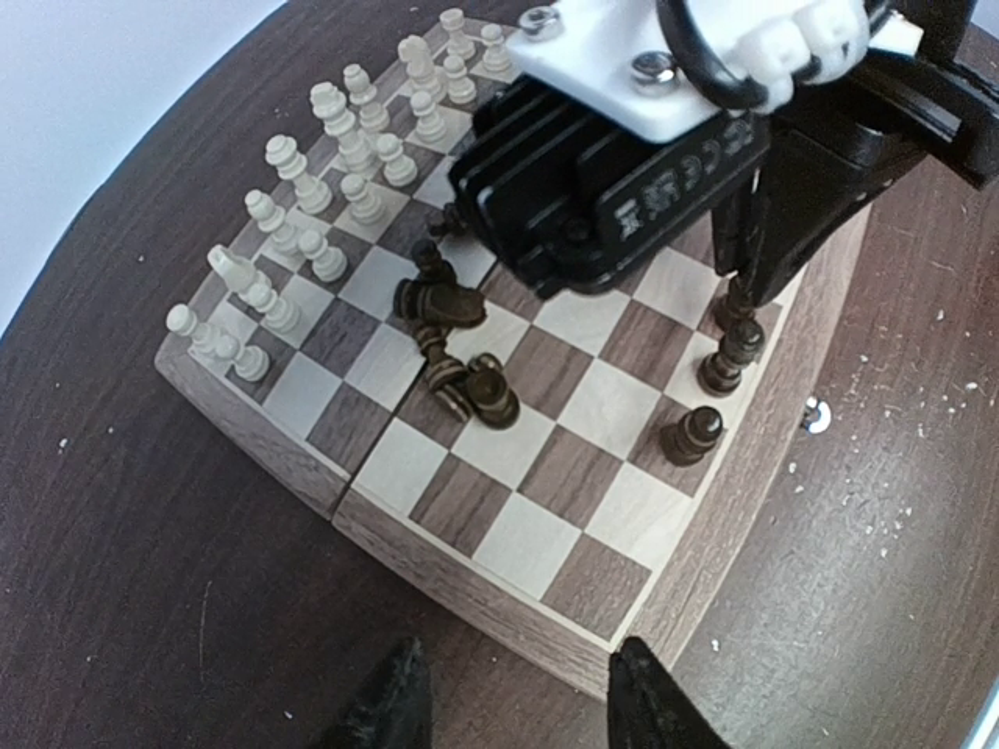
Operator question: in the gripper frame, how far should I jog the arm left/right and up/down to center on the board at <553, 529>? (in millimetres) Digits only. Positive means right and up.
12, -38

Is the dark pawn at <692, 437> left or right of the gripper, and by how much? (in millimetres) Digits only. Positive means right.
55

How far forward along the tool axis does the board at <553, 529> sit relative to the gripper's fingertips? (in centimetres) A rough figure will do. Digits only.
9

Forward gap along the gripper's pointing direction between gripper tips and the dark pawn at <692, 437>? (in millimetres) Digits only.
77

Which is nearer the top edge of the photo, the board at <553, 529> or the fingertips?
the board at <553, 529>

